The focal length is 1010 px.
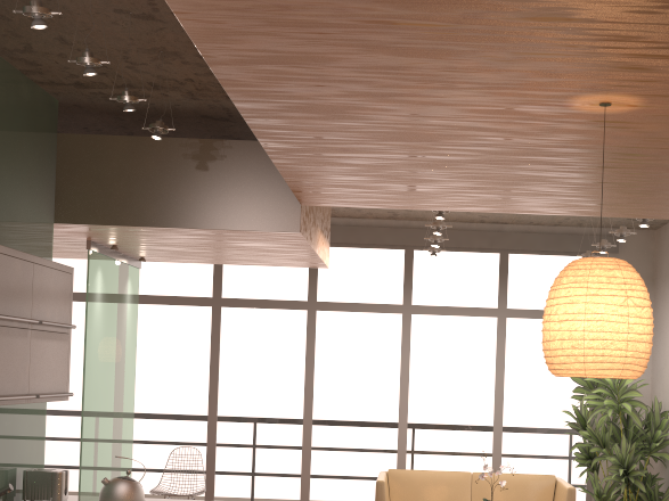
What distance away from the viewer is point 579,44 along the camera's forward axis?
3.17 metres

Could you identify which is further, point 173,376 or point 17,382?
point 173,376

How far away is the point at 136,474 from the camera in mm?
10768

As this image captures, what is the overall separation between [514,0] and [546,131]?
4.86 feet

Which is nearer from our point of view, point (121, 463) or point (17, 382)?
point (17, 382)

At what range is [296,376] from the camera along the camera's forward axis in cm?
1076

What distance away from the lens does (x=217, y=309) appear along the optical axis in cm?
1091

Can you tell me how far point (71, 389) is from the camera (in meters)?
10.9

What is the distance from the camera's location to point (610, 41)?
3121 mm

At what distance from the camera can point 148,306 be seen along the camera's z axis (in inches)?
432

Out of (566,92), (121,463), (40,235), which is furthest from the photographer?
(121,463)

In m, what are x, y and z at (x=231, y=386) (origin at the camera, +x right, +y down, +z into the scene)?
(-1.10, 1.46, 10.81)

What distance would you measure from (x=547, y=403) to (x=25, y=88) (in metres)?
6.48

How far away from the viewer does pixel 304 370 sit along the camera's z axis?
1076 cm

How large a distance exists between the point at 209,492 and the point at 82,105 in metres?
5.25

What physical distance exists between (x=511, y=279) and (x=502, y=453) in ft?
6.15

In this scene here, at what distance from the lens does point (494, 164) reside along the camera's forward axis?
196 inches

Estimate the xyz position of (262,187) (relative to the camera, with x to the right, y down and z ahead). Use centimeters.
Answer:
(-45, -39, 652)

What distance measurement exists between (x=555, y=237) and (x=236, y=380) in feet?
12.3

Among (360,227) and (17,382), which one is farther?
(360,227)

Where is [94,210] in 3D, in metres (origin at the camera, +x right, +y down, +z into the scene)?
(-1.51, -0.24, 6.59)

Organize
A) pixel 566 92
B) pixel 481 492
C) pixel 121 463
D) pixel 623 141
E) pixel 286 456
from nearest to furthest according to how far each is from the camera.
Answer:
pixel 566 92 < pixel 623 141 < pixel 121 463 < pixel 481 492 < pixel 286 456

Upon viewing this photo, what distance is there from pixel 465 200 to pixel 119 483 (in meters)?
2.63
